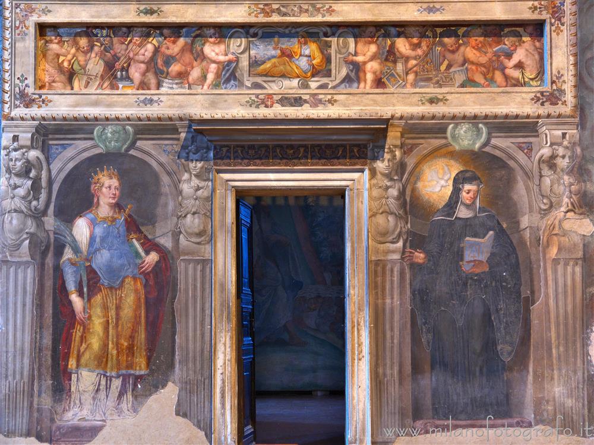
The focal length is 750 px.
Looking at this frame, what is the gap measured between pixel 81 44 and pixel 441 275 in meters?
4.53

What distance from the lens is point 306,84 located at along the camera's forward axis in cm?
788

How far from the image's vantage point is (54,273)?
25.4 ft

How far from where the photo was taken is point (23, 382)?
7594mm

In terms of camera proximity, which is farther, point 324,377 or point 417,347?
point 324,377

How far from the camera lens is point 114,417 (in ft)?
24.8

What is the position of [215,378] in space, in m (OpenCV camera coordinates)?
(-0.83, 1.60, 7.62)

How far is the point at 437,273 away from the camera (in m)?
7.74

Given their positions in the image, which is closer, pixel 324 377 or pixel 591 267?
pixel 591 267

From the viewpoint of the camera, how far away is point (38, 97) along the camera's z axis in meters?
7.84

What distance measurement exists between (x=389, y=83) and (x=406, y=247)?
1.74 metres

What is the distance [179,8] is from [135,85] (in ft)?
3.08

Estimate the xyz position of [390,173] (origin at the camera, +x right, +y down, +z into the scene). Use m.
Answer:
(0.97, -0.51, 7.74)

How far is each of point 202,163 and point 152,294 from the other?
1.46 meters

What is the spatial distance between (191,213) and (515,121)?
3.52 metres

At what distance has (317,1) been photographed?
311 inches

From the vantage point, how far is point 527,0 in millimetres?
7898

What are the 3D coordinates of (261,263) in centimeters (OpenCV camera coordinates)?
(-66, 76, 1395)

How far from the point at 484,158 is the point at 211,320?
3.32m

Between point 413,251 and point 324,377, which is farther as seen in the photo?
point 324,377

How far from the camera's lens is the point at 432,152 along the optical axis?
7836mm
